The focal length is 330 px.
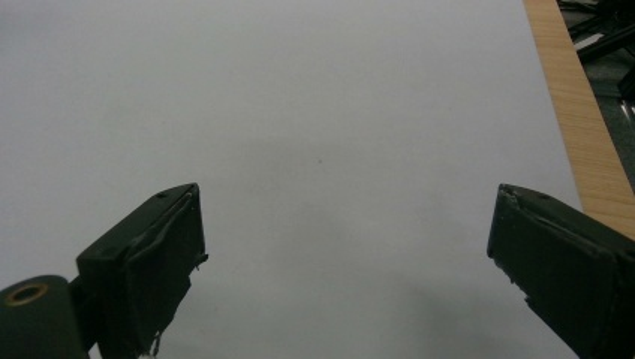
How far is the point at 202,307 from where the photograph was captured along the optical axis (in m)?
0.124

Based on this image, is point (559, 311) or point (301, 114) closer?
point (559, 311)

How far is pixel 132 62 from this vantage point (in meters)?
0.217

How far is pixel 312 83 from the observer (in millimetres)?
196

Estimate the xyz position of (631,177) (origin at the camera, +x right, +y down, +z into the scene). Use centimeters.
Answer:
(93.4, -0.6, 96.2)

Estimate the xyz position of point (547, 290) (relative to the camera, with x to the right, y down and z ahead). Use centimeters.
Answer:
(5.3, 2.6, 7.5)

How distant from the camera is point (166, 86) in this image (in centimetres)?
20.1

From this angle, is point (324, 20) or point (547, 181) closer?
point (547, 181)

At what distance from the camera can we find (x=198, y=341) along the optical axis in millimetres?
117

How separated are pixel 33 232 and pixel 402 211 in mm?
165

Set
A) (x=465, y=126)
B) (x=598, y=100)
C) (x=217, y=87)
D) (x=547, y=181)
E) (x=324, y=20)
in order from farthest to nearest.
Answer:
(x=598, y=100), (x=324, y=20), (x=217, y=87), (x=465, y=126), (x=547, y=181)

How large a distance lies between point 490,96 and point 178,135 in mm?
175

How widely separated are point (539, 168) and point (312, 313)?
0.415 feet

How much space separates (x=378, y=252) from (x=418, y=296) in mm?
23

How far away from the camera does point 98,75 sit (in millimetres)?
210

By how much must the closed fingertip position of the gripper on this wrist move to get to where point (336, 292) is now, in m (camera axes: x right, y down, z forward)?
(-0.001, 0.037, 0.013)

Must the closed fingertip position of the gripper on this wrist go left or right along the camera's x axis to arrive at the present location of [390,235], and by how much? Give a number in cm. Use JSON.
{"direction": "right", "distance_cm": 2.2}

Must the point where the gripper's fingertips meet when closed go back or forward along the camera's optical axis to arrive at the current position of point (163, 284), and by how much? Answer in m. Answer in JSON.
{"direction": "back", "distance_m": 0.043}

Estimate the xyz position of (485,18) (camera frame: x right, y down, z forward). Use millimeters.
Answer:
(120, -114, 230)

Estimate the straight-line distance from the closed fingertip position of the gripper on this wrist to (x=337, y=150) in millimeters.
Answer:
57

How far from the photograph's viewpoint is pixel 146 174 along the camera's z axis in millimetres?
161

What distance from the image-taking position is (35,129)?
0.602ft

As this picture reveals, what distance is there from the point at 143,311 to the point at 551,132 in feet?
0.637

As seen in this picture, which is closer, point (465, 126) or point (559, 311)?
point (559, 311)

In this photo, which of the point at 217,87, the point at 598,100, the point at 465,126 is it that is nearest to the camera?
the point at 465,126

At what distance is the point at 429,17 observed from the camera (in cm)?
23.4

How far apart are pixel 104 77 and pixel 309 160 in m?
0.153
